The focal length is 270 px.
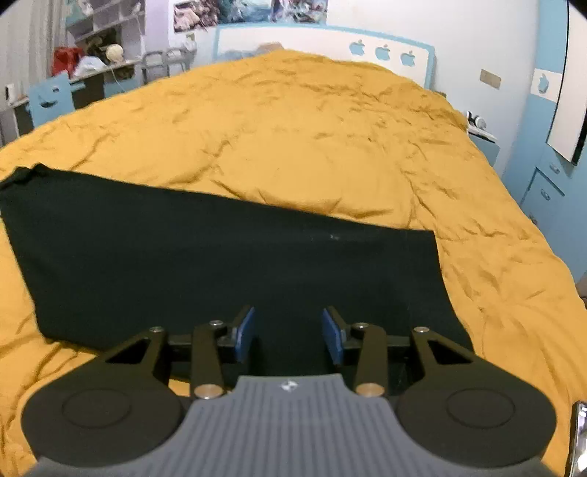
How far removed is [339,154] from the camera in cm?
51.1

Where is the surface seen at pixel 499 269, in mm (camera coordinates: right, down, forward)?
(262, 30, 276)

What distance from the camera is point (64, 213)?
0.28m

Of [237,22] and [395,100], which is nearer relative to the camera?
[395,100]

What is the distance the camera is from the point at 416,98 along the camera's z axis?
3.721 feet

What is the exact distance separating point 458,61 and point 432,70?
23.8cm

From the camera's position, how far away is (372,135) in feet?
2.14

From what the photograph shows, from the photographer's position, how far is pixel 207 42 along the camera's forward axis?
1.72 meters

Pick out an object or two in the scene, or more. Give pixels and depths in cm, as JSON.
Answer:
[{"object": "orange bedspread", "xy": [312, 147], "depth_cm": 53.4}, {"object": "headboard", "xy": [385, 51], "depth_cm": 147.5}, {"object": "nightstand", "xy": [481, 136], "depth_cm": 133.2}]

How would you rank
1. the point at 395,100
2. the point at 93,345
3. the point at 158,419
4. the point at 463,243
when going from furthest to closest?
the point at 395,100 > the point at 463,243 > the point at 93,345 > the point at 158,419

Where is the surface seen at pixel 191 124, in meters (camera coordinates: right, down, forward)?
(-0.276, -0.331, 0.660)

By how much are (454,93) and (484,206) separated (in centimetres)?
174.9

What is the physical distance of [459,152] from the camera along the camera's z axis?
70.5 cm

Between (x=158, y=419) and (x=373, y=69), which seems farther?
(x=373, y=69)

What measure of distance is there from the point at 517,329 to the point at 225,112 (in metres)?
0.90

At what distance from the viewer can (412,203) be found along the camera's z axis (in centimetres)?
38.5

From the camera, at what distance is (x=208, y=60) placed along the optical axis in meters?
1.82

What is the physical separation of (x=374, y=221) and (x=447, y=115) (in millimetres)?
1178
